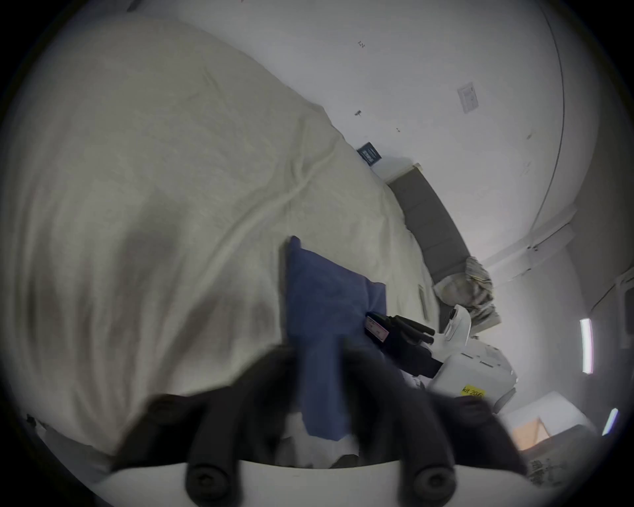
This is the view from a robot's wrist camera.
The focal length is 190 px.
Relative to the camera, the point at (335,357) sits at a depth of 3.2in.
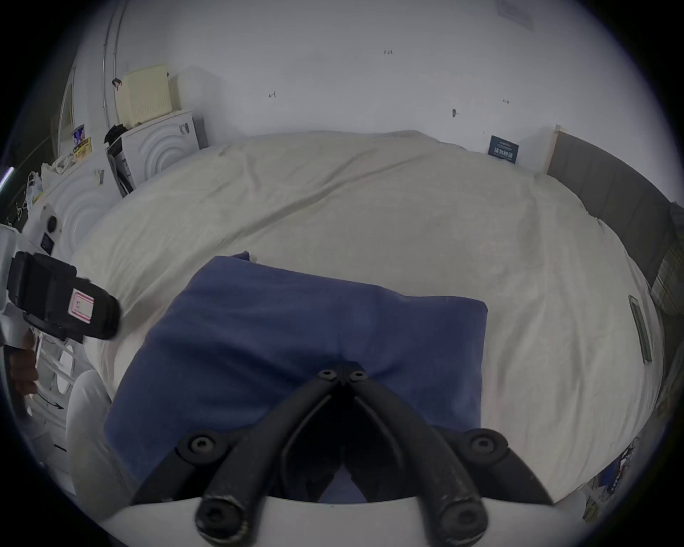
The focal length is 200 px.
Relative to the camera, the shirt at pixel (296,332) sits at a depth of 4.6in.
